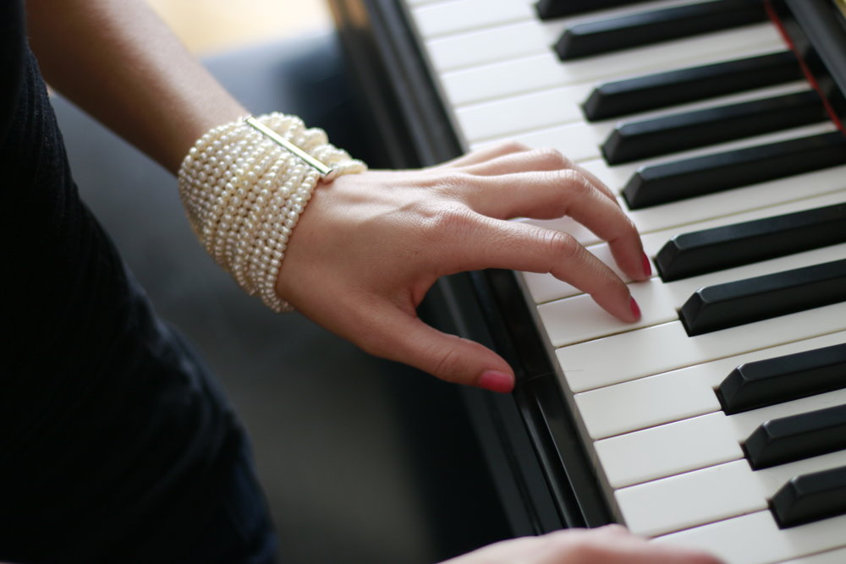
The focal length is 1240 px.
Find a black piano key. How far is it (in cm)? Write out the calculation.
Location: (711, 126)
Edge pixels: (601, 148), (823, 106)
Apparent size = √((823 - 601)² + (148 - 106)²) = 226 px
Actual size ≈ 9.2 cm
Depth = focal length × actual size / apparent size = 1240 × 9.2 / 226 = 50.5 cm
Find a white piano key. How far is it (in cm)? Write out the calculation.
Location: (601, 63)
Edge pixels: (443, 89), (778, 35)
Apparent size = √((778 - 443)² + (89 - 35)²) = 339 px
Actual size ≈ 14.4 cm
Depth = focal length × actual size / apparent size = 1240 × 14.4 / 339 = 52.7 cm
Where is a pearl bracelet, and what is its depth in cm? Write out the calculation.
Location: (255, 193)
Edge pixels: (227, 271), (286, 115)
Apparent size = √((286 - 227)² + (271 - 115)²) = 167 px
Actual size ≈ 6.5 cm
Depth = focal length × actual size / apparent size = 1240 × 6.5 / 167 = 48.3 cm
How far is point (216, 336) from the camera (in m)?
0.61
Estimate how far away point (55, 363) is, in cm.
48.1
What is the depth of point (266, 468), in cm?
57.8
